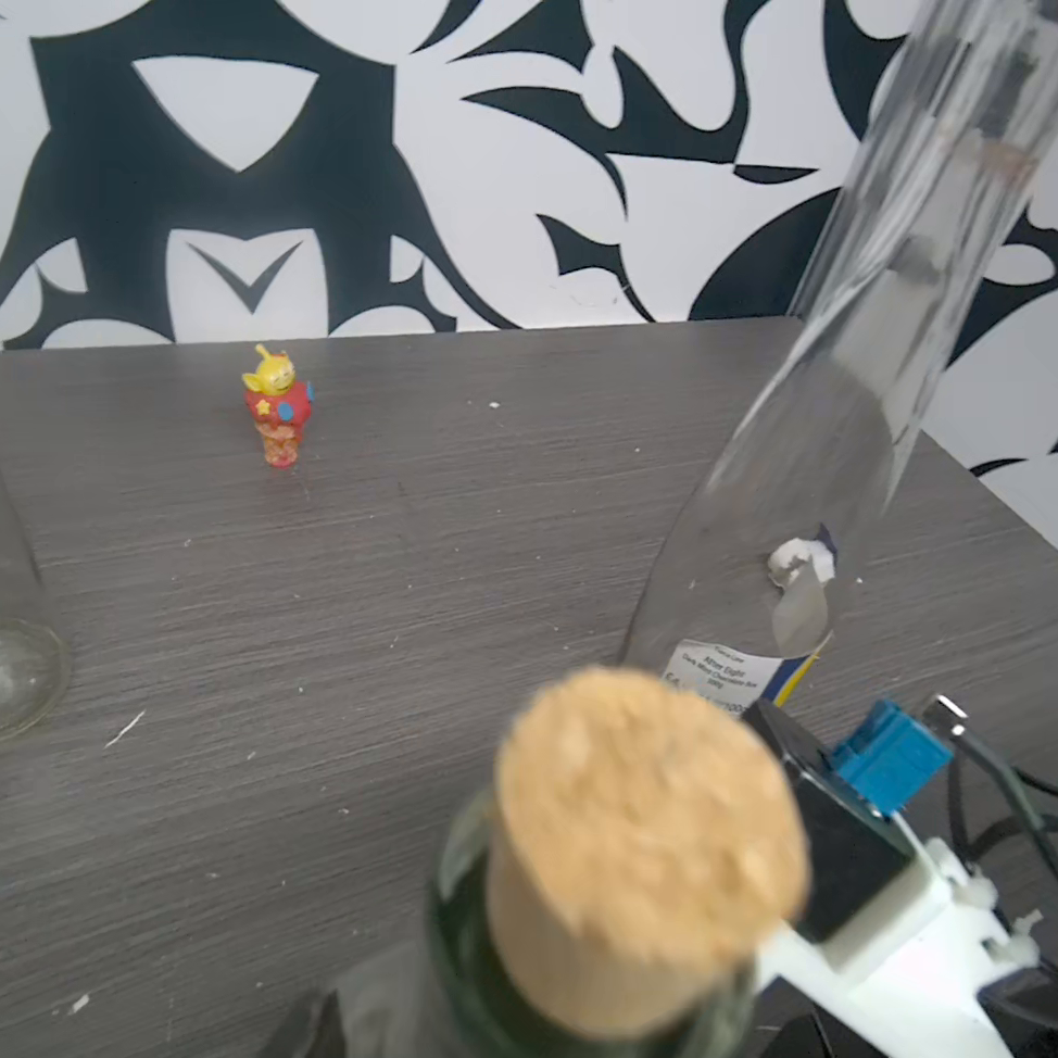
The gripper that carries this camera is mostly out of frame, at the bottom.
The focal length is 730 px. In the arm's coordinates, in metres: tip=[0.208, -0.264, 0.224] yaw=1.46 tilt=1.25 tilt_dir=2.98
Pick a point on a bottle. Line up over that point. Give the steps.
Bottle: pixel (999, 65)
Where the gripper would land: (487, 1037)
Gap right in the image ~ 0.111 m
Gap up in the image ~ 0.181 m
Image right, in the arm's axes = (cos(yaw), sin(yaw)) = (cos(1.46), sin(1.46)) = (0.111, 0.994)
Image up, in the arm's axes = (-sin(yaw), cos(yaw)) = (-0.994, 0.111)
Move = gap right * image right + gap up * image up = 0.111 * (0.111, 0.994) + 0.181 * (-0.994, 0.111) = (-0.168, 0.130) m
Goal = tip + move = (0.208, -0.264) + (-0.168, 0.130) = (0.040, -0.134) m
Distance to move = sqrt((-0.168)**2 + 0.130**2) = 0.212 m
Lined up to begin with (within 0.02 m)? 0.212 >= 0.02, so no
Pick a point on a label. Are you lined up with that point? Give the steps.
Label: pixel (717, 671)
Where the gripper would land: (487, 1037)
Gap right in the image ~ 0.108 m
Gap up in the image ~ 0.159 m
Image right, in the arm's axes = (cos(yaw), sin(yaw)) = (cos(1.46), sin(1.46)) = (0.111, 0.994)
Image up, in the arm's axes = (-sin(yaw), cos(yaw)) = (-0.994, 0.111)
Move = gap right * image right + gap up * image up = 0.108 * (0.111, 0.994) + 0.159 * (-0.994, 0.111) = (-0.146, 0.125) m
Goal = tip + move = (0.208, -0.264) + (-0.146, 0.125) = (0.062, -0.139) m
Distance to move = sqrt((-0.146)**2 + 0.125**2) = 0.192 m
Lined up (within 0.02 m)? 0.192 >= 0.02, so no
